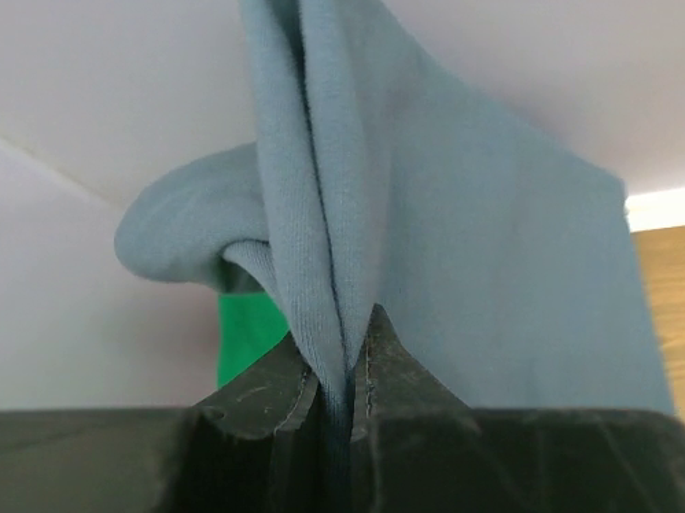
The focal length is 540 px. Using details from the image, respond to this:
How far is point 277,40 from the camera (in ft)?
0.410

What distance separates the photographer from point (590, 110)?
24.8 centimetres

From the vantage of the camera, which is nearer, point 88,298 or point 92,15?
point 92,15

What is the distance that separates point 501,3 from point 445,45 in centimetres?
2.8

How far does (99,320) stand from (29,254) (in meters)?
0.059

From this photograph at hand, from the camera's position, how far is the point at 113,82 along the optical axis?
0.764ft

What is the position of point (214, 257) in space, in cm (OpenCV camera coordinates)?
(-3.1, 0.0, 13.2)

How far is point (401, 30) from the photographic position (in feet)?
0.649

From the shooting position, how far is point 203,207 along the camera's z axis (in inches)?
5.18

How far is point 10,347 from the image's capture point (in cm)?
27.0

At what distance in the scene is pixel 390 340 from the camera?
109 mm

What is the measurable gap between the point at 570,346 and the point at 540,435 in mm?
238

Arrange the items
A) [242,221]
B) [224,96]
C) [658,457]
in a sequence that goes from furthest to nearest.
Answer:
1. [224,96]
2. [242,221]
3. [658,457]

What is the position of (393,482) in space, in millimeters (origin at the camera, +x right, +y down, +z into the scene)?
(3, 13, 32)

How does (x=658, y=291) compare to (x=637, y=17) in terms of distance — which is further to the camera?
(x=658, y=291)

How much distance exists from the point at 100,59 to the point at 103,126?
5.5 cm

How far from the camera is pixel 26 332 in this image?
27.9 cm

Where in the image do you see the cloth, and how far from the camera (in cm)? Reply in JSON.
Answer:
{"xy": [478, 231], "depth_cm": 22.8}
